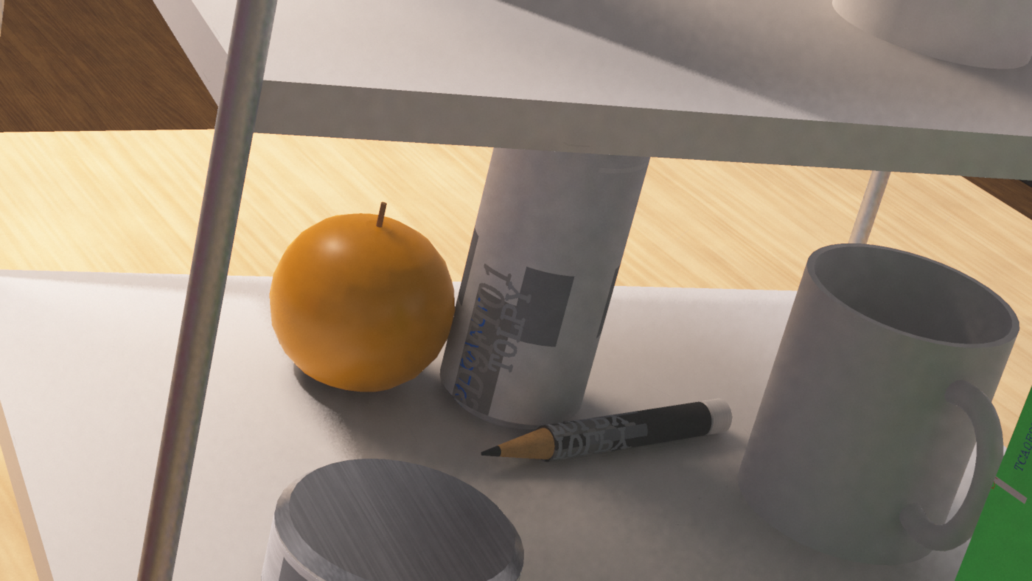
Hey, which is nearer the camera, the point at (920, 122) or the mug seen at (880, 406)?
The point at (920, 122)
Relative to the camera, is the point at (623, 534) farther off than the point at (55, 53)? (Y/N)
N
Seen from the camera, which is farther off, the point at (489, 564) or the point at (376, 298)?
The point at (376, 298)
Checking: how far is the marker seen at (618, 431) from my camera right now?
About 30.4 inches
